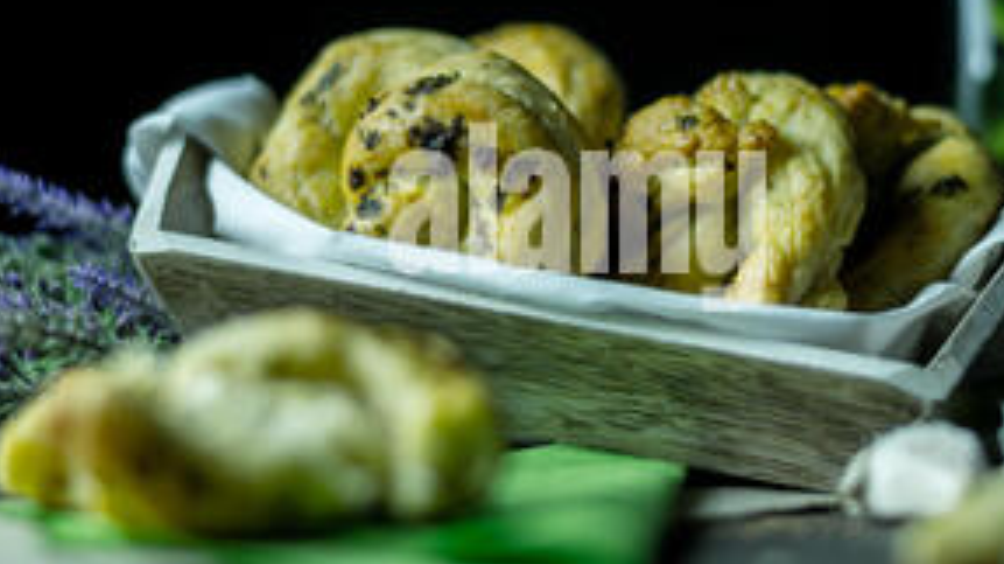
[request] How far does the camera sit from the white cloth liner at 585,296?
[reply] The white cloth liner at 585,296 sits about 78.8 centimeters away.
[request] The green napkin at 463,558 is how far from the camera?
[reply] Its depth is about 66.1 centimeters.
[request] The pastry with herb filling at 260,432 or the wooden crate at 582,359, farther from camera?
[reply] That's the wooden crate.
